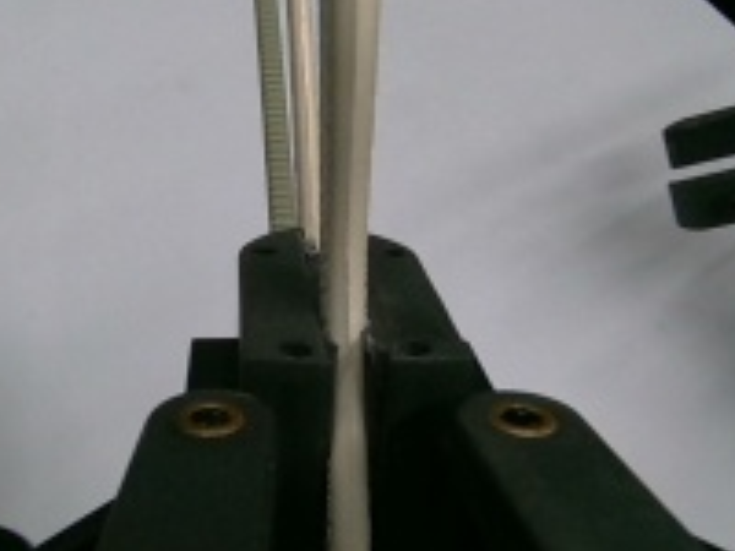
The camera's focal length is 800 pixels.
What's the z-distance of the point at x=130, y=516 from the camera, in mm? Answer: Around 61 mm
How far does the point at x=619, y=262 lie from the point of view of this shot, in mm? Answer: Around 450 mm
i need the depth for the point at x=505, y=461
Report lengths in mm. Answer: Around 73 mm
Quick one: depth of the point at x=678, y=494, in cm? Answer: Around 37.9 cm
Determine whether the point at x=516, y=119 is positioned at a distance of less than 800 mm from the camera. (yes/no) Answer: Yes
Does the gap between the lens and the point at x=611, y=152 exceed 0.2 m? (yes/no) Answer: Yes
